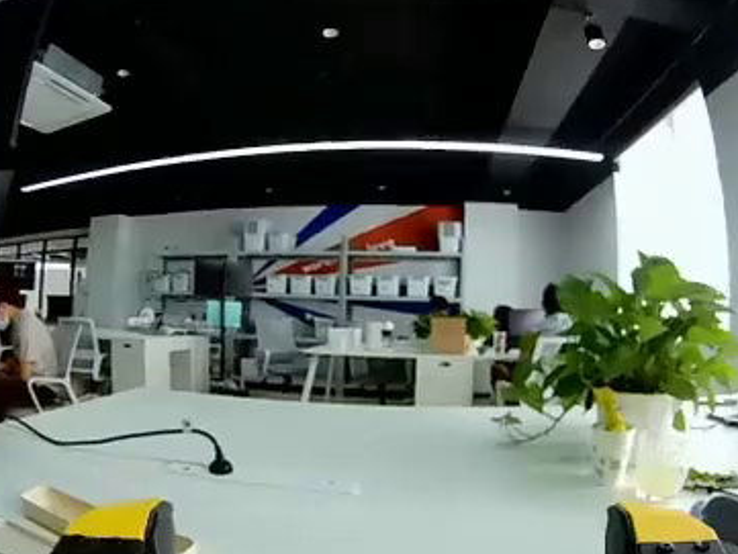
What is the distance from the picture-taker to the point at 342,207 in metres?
5.52

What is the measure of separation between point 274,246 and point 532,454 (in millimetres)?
5006

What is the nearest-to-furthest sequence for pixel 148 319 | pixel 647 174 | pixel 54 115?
pixel 54 115, pixel 647 174, pixel 148 319

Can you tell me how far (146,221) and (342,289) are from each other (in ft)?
9.67

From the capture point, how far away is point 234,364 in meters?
4.41

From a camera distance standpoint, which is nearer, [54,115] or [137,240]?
[54,115]

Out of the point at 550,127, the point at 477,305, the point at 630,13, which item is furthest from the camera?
the point at 477,305

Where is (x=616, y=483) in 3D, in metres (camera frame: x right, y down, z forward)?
(0.354, 0.291, 0.492)

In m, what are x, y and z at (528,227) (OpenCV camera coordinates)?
(1.985, -0.640, 5.133)

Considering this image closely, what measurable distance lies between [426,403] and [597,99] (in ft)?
9.28

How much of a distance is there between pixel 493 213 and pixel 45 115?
494.2 centimetres

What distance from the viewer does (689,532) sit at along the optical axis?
6.9 centimetres

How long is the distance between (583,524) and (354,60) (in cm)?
329.9

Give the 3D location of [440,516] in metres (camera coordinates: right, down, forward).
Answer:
(0.084, 0.285, 0.454)

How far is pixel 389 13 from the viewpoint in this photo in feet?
8.05

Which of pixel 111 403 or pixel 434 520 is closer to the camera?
pixel 434 520

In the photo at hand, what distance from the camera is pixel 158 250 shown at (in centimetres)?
532.2

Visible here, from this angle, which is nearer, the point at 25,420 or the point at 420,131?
the point at 25,420

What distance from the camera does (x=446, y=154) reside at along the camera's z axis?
15.644ft

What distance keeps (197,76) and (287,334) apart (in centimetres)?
279.8

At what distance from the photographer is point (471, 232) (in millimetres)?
5180

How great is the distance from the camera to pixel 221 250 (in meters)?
5.36

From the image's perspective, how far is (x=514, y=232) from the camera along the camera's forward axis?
513.6 cm
